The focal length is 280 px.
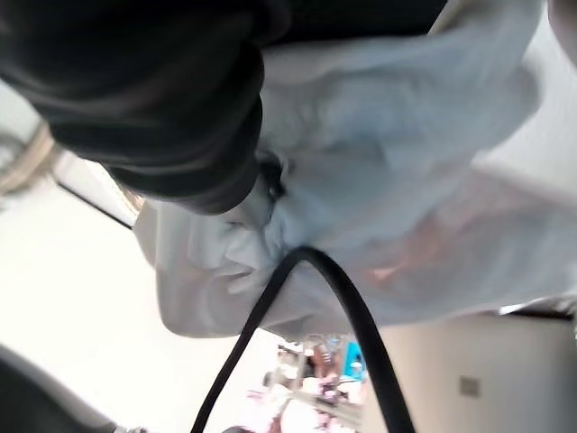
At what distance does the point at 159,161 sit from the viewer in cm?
6.8

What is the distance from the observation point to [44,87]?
1.86 inches

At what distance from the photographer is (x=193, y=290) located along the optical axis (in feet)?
0.44

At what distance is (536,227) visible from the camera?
0.16 metres

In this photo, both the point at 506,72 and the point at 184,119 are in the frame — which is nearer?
the point at 184,119

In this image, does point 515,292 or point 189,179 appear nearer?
point 189,179

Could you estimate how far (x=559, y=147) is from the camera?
0.15m

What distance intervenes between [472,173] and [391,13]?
0.317ft

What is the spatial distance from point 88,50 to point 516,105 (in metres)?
0.16

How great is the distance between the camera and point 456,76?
0.374ft

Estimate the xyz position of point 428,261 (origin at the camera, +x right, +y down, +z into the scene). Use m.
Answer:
(0.085, 0.017, 0.158)

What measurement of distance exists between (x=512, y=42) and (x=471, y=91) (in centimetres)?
2.2

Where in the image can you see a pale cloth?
(361,198)

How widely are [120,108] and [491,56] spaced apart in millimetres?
137

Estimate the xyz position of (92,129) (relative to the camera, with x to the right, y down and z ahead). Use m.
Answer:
(-0.039, -0.022, 0.061)

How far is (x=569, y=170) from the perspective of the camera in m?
0.15

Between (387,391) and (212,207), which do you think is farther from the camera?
(212,207)

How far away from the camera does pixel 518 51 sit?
0.375 ft
